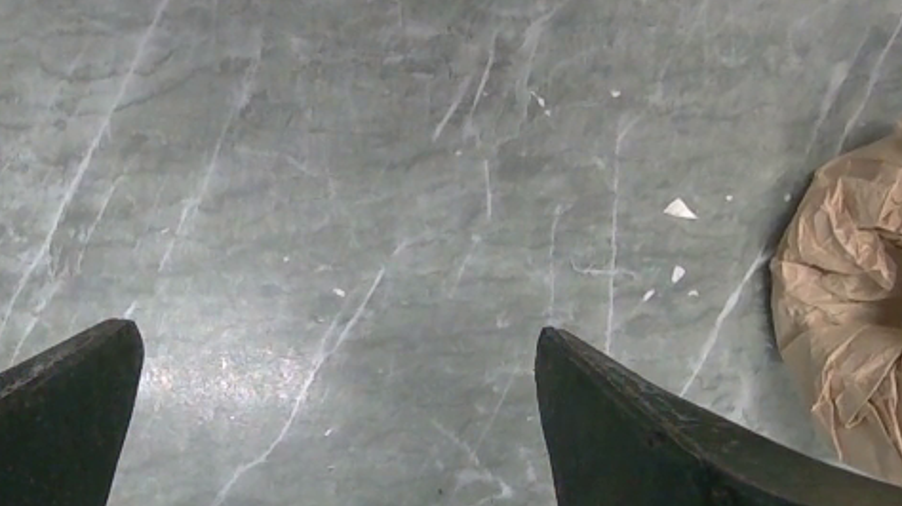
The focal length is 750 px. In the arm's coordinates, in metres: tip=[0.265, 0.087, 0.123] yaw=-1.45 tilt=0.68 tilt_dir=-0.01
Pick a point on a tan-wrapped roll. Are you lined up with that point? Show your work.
Tan-wrapped roll: pixel (876, 255)
Spot straight below the gripper: (340, 241)
Gap right in the image ≈ 0.167 m
Gap up in the image ≈ 0.000 m
Image right, in the arm's axes = (cos(yaw), sin(yaw)) = (cos(-1.45), sin(-1.45)) = (0.121, -0.993)
Image up, in the arm's axes = (-sin(yaw), cos(yaw)) = (0.993, 0.121)
Move = gap right · image right + gap up · image up = 0.167 · (0.121, -0.993) + 0.000 · (0.993, 0.121) = (0.020, -0.166) m
Goal = tip + move = (0.265, 0.087) + (0.020, -0.166) = (0.285, -0.079) m
Distance to move = √(0.020² + (-0.166)²) = 0.167 m
Lined up (within 0.02 m)? 0.167 ≥ 0.02, so no
